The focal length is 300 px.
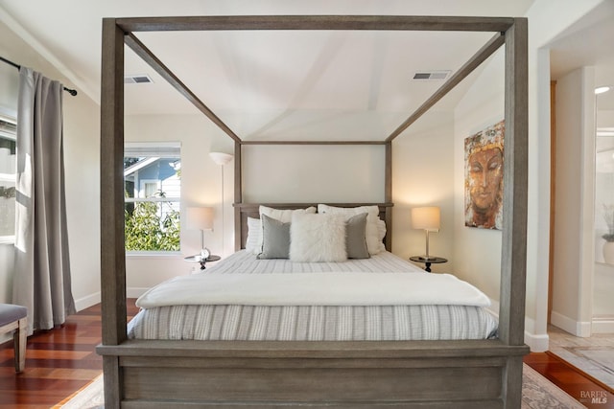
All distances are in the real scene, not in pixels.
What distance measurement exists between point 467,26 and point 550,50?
178 centimetres

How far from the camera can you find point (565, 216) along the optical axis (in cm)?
263

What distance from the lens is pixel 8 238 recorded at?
256 cm

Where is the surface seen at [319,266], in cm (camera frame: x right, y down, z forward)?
(10, 47, 225)

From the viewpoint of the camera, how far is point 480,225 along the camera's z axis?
10.1ft

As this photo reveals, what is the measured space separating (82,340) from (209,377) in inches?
78.9

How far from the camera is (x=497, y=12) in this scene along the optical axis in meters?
2.40

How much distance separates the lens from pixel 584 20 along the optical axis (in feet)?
6.54

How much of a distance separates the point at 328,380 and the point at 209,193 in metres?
2.87

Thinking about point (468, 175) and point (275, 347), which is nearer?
point (275, 347)

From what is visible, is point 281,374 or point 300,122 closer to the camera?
point 281,374

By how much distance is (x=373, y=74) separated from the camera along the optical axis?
3.02 m

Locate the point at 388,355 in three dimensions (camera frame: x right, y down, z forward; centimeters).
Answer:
(33, 61, 121)

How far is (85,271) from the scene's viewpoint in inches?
131

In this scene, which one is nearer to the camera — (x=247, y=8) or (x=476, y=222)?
(x=247, y=8)

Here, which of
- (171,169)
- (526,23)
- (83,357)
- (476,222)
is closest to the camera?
(526,23)

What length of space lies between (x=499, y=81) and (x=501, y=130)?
0.51 metres

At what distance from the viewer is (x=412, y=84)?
317cm

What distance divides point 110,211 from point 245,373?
0.84 m

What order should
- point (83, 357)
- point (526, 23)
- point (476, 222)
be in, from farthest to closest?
point (476, 222), point (83, 357), point (526, 23)

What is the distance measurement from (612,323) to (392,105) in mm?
2913

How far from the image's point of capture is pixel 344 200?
11.7 ft

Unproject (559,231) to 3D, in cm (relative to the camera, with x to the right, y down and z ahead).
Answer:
(226, 24, 267)
